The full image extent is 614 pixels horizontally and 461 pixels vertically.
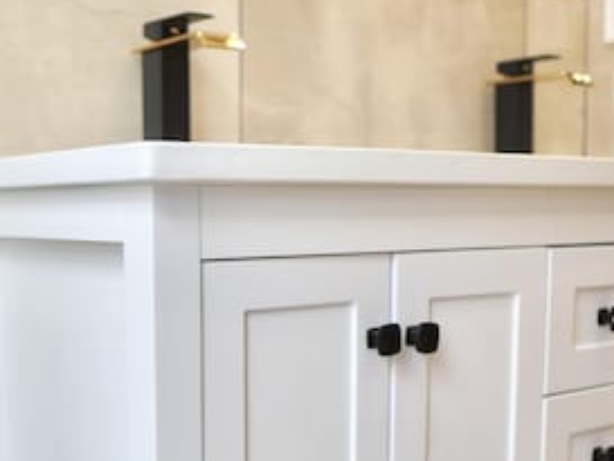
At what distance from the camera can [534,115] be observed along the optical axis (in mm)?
1797

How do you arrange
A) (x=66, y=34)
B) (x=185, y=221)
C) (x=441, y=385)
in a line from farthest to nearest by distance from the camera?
(x=66, y=34) → (x=441, y=385) → (x=185, y=221)

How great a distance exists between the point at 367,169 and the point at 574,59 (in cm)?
108

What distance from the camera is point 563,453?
3.85ft

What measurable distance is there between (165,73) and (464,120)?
65 centimetres

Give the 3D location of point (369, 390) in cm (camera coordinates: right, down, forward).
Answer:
(6, 15, 97)

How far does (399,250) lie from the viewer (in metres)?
0.99

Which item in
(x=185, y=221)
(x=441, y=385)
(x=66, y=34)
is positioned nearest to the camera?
(x=185, y=221)

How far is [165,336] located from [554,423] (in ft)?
1.76

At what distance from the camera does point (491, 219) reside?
1.08 metres

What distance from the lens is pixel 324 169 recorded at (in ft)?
2.95

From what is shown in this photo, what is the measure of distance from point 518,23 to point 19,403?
1.13m

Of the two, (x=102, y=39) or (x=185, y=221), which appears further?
(x=102, y=39)

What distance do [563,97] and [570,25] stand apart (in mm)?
128

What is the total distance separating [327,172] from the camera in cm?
90

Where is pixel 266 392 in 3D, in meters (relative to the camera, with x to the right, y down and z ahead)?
(-0.04, 0.14, 0.90)

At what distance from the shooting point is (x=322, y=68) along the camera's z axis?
1.51 meters

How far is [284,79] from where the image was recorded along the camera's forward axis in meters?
1.46

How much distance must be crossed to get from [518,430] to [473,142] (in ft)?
2.34

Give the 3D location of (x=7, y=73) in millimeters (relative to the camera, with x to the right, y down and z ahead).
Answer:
(-351, -186, 1175)

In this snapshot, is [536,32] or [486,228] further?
[536,32]

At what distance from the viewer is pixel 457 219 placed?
3.42 feet

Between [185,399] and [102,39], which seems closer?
[185,399]
